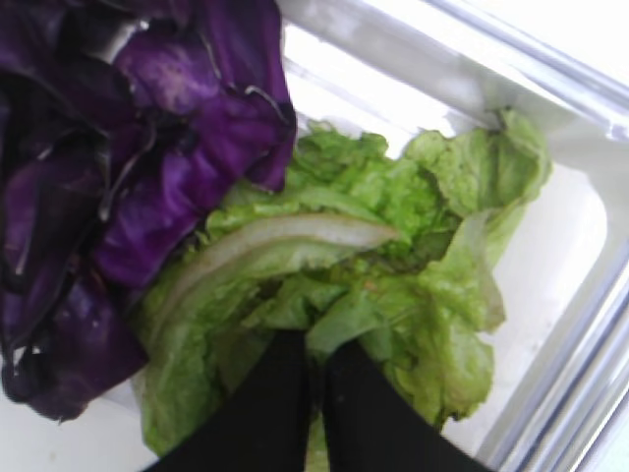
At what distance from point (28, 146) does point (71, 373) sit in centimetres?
5.3

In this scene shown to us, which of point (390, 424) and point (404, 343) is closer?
point (390, 424)

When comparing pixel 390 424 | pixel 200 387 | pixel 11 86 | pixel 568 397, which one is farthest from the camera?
pixel 568 397

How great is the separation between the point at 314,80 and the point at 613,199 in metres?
0.088

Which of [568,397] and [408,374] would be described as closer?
[408,374]

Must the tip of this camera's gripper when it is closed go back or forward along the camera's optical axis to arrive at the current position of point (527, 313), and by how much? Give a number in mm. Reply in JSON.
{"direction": "forward", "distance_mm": 23}

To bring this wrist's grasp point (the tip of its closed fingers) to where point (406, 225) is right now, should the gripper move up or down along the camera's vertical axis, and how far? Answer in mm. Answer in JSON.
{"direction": "up", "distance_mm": 32}

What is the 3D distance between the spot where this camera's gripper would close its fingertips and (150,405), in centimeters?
4.6

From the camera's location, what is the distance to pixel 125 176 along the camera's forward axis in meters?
0.104

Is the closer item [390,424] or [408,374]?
[390,424]

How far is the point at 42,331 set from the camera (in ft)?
0.374

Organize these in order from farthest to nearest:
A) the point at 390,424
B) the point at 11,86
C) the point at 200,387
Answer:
the point at 200,387, the point at 11,86, the point at 390,424

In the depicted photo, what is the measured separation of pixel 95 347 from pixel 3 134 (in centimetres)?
5.1

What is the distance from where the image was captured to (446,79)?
0.118m

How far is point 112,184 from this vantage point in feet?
0.340

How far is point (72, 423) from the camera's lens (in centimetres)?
14.7

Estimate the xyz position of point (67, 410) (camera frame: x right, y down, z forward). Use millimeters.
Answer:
(-62, 47, 121)

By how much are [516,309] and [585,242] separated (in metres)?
0.027

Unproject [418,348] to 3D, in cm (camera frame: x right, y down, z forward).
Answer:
(2.4, 3.0, 11.5)

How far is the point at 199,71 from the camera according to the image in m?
0.118

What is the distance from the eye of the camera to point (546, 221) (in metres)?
0.138

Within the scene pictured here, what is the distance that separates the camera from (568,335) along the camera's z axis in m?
0.141

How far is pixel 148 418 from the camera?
0.418 feet

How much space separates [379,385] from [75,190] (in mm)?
74

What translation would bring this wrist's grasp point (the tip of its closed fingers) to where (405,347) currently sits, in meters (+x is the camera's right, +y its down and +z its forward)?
(0.022, -0.002, -0.003)

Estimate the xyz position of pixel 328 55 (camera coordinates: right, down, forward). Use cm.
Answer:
(0.3, -4.3, 12.6)
